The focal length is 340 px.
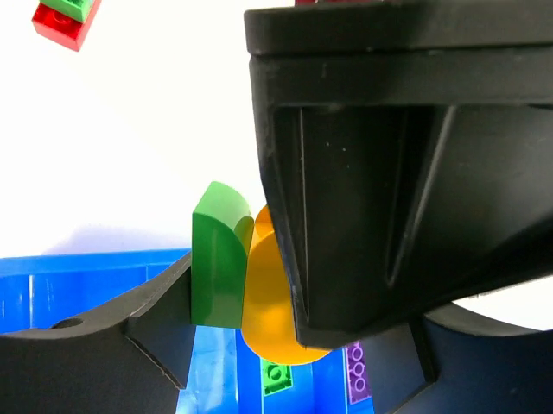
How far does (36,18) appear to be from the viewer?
256 millimetres

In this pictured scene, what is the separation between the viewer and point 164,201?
1.002ft

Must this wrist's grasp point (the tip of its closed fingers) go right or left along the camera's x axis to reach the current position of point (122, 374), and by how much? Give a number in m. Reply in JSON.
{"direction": "left", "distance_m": 0.031}

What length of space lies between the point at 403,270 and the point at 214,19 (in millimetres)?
350

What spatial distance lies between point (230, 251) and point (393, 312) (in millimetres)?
56

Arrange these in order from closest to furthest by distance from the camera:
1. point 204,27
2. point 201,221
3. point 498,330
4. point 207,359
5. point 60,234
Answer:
point 498,330
point 201,221
point 60,234
point 207,359
point 204,27

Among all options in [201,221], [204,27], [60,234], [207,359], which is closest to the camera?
[201,221]

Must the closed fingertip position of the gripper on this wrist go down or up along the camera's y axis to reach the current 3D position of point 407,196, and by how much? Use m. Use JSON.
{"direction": "up", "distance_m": 0.024}

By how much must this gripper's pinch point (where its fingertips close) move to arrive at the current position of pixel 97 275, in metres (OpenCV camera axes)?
(-0.149, 0.031, 0.126)

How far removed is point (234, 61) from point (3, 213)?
24.1 centimetres

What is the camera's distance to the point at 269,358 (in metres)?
0.131

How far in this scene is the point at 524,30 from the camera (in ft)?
0.130

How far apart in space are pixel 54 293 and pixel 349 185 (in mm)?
284

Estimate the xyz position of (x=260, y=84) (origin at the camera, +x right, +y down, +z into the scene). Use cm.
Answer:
(-0.3, -1.9, 5.0)

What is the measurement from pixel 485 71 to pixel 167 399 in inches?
4.26

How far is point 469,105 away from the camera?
0.047 m

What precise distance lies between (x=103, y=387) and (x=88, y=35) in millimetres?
319

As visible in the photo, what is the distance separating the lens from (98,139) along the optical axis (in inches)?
11.24

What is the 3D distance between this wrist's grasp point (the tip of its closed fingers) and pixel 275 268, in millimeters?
34

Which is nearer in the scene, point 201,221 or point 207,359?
point 201,221

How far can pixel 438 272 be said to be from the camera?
0.069m

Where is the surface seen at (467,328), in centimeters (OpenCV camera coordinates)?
(3.6, 2.3, 6.7)

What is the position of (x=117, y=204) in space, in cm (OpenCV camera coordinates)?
(-14.1, -0.5, 28.8)

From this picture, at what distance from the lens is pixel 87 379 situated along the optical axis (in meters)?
0.058

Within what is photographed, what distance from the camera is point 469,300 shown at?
0.482 metres

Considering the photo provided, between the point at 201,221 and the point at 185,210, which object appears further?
the point at 185,210

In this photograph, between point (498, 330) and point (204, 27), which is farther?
point (204, 27)
